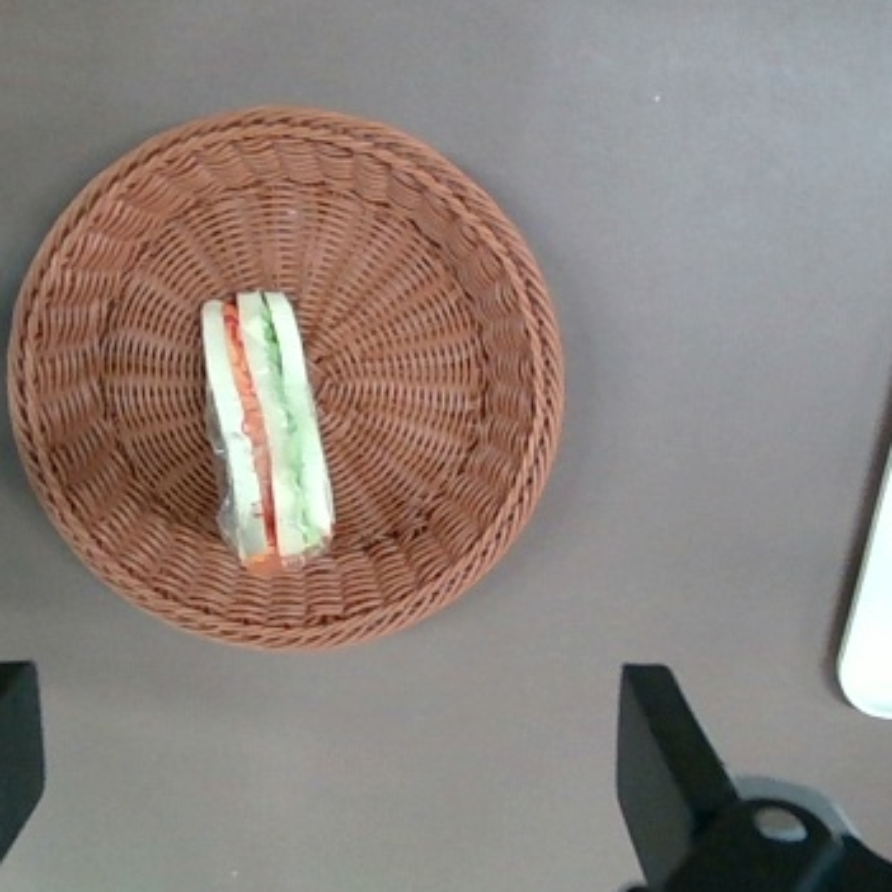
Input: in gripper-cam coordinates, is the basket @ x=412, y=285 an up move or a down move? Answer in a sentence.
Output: To face the basket @ x=412, y=285 head-on, the arm should shift in its camera frame up.
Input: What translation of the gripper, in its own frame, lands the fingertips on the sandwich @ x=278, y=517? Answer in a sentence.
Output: The TCP reaches the sandwich @ x=278, y=517 after a tool-frame translation of 52mm left, 78mm down and 320mm forward.
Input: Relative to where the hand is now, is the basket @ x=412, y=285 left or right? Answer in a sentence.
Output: From the hand's current position, the basket @ x=412, y=285 is to the right.
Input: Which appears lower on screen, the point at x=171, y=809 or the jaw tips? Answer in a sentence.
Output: In the photo, the point at x=171, y=809 appears lower than the jaw tips.
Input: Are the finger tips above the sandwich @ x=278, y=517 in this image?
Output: No.
